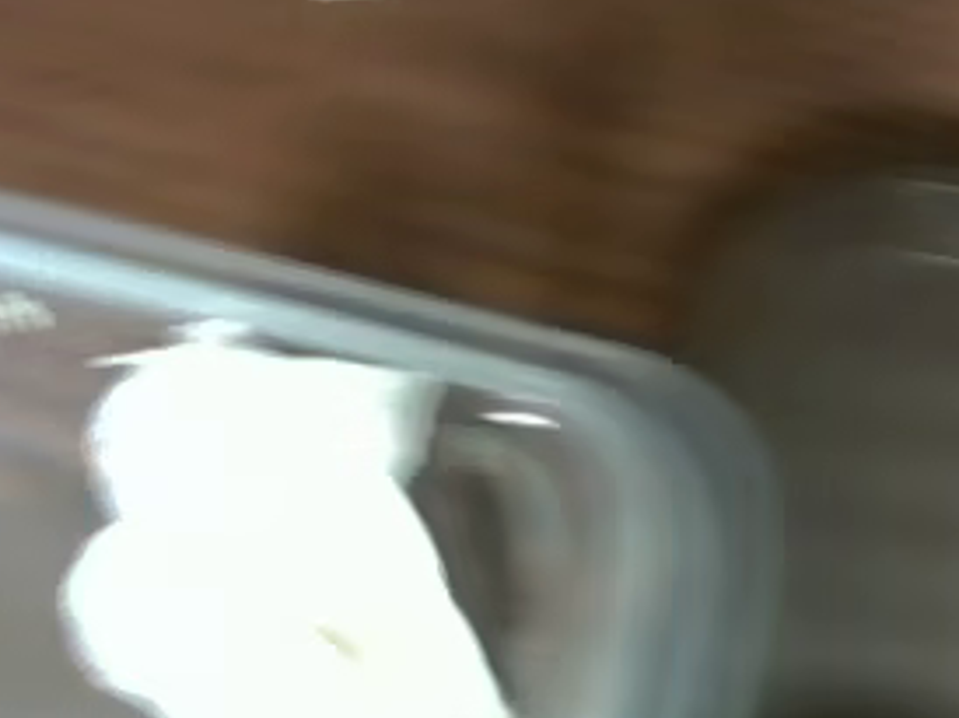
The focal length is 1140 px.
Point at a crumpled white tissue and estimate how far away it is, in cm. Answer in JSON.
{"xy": [281, 611], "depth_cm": 21.5}
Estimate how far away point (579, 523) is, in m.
0.213
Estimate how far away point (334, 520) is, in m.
0.214
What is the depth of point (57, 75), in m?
0.214
